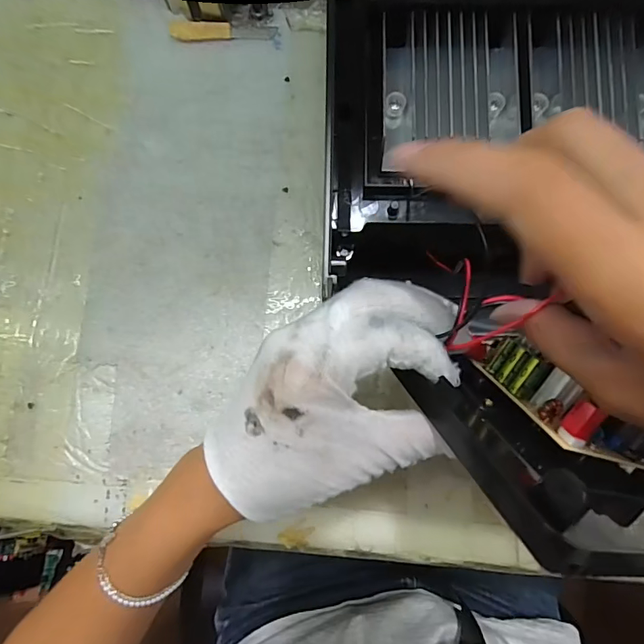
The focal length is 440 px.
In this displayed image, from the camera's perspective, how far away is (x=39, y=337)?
324 mm

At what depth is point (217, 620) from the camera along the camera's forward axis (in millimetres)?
482

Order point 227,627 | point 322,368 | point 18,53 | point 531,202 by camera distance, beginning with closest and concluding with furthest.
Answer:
1. point 531,202
2. point 322,368
3. point 18,53
4. point 227,627

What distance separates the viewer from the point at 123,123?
0.35m

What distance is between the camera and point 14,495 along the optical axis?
1.006 feet

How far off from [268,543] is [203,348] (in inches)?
5.59

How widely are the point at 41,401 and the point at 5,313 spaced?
2.85 inches

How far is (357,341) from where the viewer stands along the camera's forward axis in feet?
0.54

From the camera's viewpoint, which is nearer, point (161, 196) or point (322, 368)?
point (322, 368)

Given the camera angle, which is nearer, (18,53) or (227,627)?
(18,53)

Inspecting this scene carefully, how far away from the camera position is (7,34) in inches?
14.10

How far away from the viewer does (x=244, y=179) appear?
33.9cm

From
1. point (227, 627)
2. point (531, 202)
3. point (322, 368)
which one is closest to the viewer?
point (531, 202)

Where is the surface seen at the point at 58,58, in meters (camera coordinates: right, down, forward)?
(-0.211, -0.212, 0.356)

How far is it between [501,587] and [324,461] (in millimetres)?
398

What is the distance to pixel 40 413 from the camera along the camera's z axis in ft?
1.03

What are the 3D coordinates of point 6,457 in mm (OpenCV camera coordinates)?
(-221, 95, 311)

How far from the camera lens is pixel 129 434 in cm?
30.9

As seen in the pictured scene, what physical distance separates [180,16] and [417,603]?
20.86 inches

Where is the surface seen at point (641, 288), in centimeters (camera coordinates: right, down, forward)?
(8.2, -0.9, 11.4)

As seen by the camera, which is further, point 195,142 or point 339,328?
point 195,142

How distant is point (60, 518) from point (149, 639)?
0.62 metres

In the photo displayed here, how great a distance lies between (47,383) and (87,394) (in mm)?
31
